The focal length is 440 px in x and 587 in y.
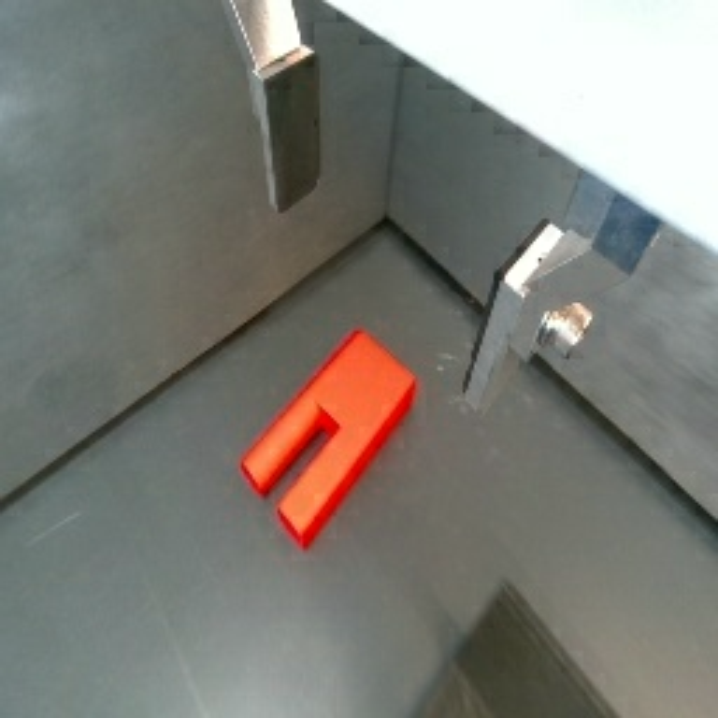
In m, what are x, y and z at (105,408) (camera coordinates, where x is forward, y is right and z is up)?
(0.270, -0.152, -0.021)

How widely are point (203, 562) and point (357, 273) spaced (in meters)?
0.191

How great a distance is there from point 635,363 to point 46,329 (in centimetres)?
34.9

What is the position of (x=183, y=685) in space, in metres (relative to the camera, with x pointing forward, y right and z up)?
(0.211, -0.081, -0.118)

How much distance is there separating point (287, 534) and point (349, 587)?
41mm

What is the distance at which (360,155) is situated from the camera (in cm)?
34.7

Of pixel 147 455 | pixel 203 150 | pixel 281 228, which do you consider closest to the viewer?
pixel 147 455

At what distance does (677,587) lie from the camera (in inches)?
9.14

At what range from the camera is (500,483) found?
26.0 centimetres

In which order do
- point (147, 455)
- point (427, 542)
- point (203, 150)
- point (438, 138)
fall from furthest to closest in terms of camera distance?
point (438, 138) → point (203, 150) → point (147, 455) → point (427, 542)

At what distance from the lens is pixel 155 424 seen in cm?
28.0

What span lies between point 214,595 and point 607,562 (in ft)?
0.697

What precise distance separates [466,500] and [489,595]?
0.041 meters

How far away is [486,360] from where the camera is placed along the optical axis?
12.7cm

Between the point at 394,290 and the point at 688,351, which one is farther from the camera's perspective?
the point at 394,290

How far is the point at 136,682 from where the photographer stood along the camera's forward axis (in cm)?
21.1

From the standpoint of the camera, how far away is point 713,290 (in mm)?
245

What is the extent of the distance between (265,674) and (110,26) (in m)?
0.289

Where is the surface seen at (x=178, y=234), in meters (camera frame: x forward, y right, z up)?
(0.285, -0.112, 0.062)

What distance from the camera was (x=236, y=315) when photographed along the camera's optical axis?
0.306 m

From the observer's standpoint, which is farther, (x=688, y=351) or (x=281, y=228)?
(x=281, y=228)

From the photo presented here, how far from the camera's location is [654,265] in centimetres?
26.0

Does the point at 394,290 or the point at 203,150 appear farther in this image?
the point at 394,290
